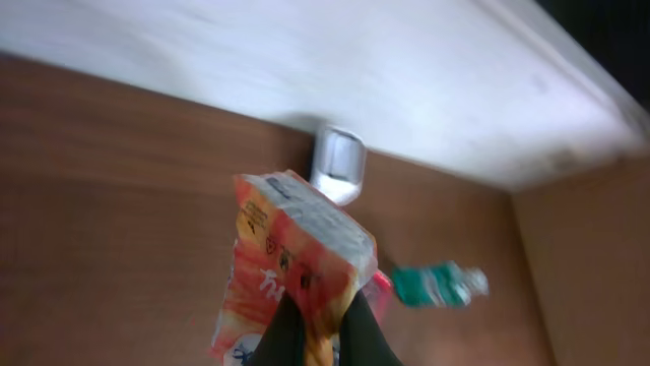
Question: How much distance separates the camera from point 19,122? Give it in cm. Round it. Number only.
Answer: 39

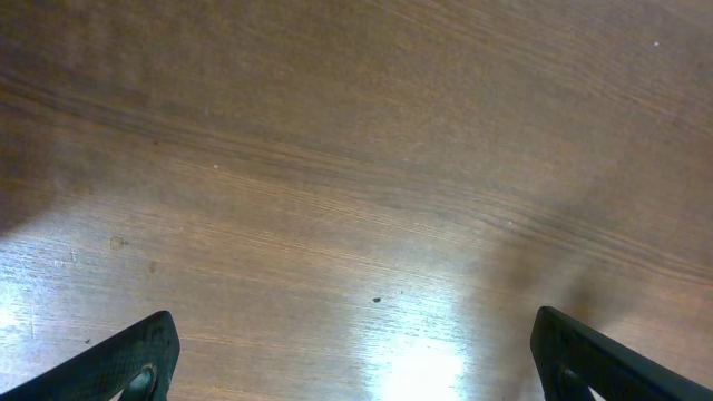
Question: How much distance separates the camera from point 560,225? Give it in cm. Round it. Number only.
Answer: 41

